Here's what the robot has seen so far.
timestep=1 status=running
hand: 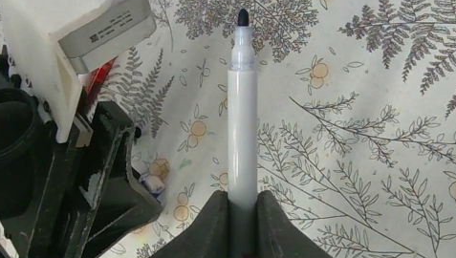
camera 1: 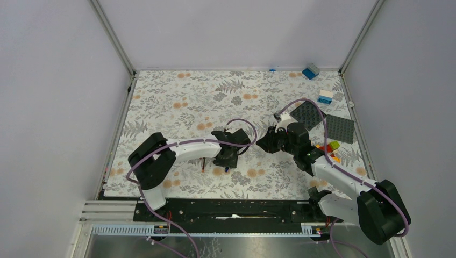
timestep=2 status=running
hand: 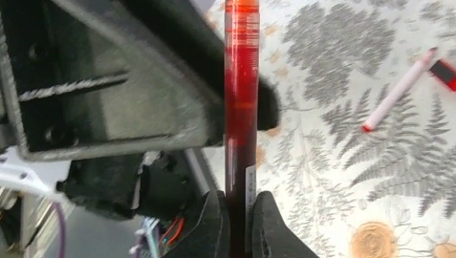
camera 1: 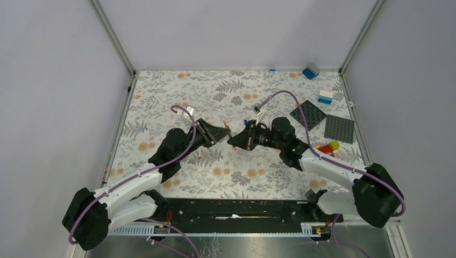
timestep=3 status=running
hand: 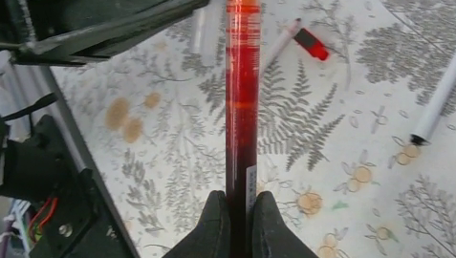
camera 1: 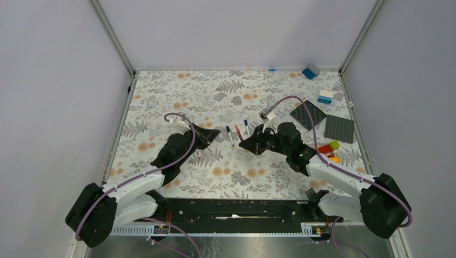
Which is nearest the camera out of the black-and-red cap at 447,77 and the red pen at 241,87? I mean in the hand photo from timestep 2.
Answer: The red pen
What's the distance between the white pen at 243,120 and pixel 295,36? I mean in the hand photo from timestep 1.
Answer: Approximately 159 mm
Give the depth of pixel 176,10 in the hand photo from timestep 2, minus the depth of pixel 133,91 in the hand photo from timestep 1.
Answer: -184 mm
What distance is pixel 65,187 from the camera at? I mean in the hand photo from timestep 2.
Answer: Approximately 421 mm
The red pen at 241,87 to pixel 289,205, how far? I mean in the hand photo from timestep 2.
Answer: Approximately 293 mm
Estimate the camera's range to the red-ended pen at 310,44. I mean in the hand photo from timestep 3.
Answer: Approximately 334 mm
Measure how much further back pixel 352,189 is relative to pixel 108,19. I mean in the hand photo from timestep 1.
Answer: Approximately 66 mm
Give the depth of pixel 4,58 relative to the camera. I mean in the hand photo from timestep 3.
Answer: Approximately 703 mm
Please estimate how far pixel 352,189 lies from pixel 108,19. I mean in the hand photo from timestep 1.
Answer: Approximately 156 mm
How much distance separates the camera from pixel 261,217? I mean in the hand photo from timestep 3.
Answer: Approximately 111 mm
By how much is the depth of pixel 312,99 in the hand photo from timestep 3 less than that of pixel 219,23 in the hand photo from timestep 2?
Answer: 289 mm
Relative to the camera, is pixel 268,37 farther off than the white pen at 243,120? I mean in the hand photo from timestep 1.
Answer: Yes
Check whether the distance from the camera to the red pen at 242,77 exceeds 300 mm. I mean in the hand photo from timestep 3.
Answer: No
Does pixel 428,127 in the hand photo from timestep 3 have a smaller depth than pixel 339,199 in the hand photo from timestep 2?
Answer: Yes
